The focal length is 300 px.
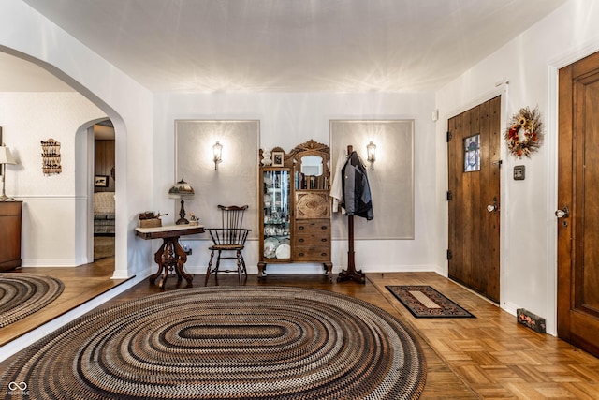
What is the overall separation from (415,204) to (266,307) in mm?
2635

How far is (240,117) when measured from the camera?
14.1 feet

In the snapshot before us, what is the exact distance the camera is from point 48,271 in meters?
4.01

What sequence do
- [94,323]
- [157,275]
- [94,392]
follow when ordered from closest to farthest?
[94,392] < [94,323] < [157,275]

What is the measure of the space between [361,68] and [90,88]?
9.52 ft

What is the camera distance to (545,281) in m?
2.49

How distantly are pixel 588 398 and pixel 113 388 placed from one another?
2682mm

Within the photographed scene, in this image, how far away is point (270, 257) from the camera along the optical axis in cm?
404

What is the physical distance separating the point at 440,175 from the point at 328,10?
2793 mm

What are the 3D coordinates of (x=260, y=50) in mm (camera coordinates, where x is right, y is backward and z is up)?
(-392, -3041, 1512)

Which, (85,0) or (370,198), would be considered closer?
(85,0)

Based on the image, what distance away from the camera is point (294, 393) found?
1720 millimetres

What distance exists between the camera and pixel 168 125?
170 inches

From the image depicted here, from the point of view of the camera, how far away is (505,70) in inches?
116

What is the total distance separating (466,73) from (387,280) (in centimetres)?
273

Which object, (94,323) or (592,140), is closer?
(592,140)

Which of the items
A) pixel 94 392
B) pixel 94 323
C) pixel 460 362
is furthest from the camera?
pixel 94 323

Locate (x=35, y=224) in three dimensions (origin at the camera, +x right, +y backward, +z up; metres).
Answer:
(-3.80, -4.33, -0.35)

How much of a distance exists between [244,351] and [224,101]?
3363 millimetres

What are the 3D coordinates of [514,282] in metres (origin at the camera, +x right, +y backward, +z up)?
(2.03, -2.85, -0.78)

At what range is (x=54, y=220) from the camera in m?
4.35

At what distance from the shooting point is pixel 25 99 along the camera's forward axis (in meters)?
4.31

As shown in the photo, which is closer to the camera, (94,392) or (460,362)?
(94,392)
